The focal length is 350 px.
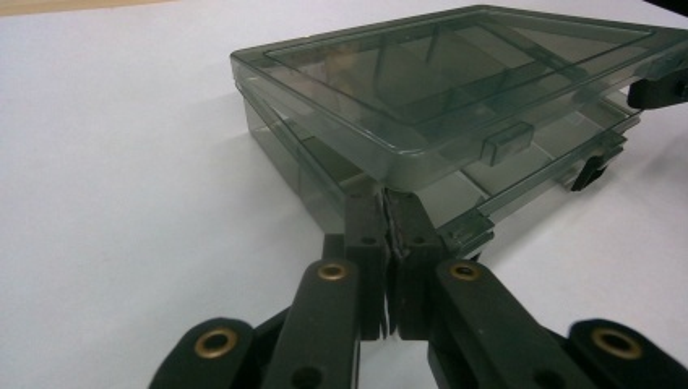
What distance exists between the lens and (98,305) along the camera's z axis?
13.6 cm

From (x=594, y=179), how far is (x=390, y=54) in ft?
0.472

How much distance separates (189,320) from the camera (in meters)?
0.137

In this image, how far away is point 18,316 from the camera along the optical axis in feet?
0.429

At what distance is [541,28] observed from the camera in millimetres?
228

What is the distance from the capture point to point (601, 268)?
0.577 feet

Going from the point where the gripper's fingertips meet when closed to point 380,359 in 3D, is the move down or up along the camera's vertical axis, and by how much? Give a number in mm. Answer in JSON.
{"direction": "down", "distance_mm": 56}

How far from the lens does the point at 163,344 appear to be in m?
0.130

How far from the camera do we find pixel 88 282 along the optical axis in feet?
0.464

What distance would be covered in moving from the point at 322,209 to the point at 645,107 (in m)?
0.192

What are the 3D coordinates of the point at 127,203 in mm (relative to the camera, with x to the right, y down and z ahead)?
(-104, 4, 168)

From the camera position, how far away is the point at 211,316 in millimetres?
139

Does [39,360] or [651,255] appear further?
[651,255]

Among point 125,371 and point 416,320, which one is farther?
point 125,371

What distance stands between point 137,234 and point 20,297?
4.5cm

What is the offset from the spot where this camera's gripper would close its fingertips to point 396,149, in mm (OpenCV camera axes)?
(3, -18, -28)

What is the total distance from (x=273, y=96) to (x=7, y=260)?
0.129m

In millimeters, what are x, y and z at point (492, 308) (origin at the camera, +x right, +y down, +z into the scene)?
(26, 20, 61)

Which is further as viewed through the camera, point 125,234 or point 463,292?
point 125,234

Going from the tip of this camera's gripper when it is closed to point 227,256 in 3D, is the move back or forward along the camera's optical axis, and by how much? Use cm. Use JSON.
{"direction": "forward", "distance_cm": 4.3}

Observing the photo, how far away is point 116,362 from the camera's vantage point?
0.125 m

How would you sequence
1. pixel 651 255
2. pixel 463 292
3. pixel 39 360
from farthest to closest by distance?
pixel 651 255 → pixel 39 360 → pixel 463 292

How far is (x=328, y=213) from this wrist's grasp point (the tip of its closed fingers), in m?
0.051

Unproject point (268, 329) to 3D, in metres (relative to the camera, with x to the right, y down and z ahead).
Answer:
(-0.014, 0.025, 0.065)

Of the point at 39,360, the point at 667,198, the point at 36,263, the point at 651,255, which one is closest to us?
the point at 39,360

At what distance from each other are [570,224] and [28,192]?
0.276m

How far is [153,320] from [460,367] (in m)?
0.120
